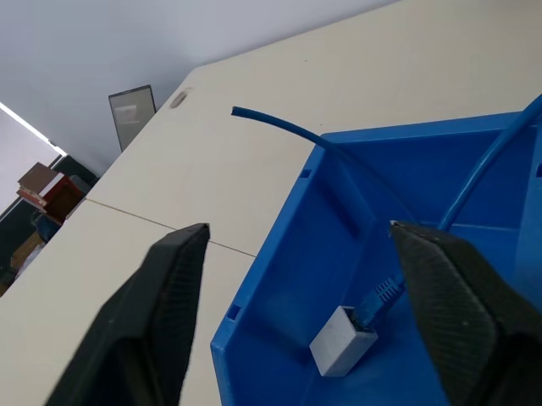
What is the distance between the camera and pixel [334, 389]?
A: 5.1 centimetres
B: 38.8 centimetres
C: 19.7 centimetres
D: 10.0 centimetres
C
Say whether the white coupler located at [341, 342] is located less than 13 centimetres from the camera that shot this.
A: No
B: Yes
A
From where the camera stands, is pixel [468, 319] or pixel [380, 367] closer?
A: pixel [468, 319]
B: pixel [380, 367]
A
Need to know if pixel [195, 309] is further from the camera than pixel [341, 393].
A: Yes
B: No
B
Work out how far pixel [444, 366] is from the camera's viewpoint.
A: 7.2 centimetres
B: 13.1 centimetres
A
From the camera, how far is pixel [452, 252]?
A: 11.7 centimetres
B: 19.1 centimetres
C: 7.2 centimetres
C
